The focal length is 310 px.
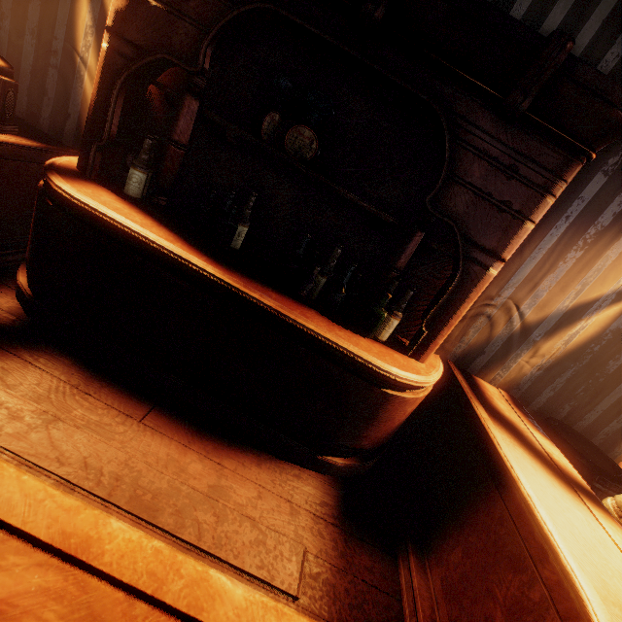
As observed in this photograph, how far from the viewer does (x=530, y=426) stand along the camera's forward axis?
92.3 inches

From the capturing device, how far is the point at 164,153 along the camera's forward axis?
7.14ft

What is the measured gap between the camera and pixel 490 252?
207cm

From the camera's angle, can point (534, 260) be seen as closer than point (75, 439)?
No

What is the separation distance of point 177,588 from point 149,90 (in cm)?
297

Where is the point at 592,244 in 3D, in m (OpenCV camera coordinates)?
(2.10, -0.50, 2.33)

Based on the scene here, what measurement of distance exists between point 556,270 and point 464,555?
2.10 metres

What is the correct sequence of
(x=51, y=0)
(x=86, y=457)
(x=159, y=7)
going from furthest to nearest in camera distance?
(x=51, y=0)
(x=159, y=7)
(x=86, y=457)

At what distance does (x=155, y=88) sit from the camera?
234cm

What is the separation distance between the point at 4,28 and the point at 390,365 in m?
3.86

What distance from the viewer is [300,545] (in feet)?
5.73

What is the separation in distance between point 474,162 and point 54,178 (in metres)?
2.62

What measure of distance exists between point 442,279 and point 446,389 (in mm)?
913

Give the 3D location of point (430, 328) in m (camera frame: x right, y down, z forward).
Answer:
(0.87, 0.13, 2.27)

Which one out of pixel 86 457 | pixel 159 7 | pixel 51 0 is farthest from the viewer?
pixel 51 0

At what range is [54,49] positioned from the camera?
7.89ft

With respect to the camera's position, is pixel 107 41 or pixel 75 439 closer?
pixel 75 439

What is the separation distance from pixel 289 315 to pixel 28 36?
2995 millimetres

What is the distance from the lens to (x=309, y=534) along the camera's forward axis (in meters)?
1.86

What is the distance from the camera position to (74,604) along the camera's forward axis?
1.69ft

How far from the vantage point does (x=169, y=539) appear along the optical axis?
1495 mm

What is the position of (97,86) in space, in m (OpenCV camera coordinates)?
(-1.42, -1.50, 2.07)

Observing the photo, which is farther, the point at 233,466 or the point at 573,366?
the point at 573,366
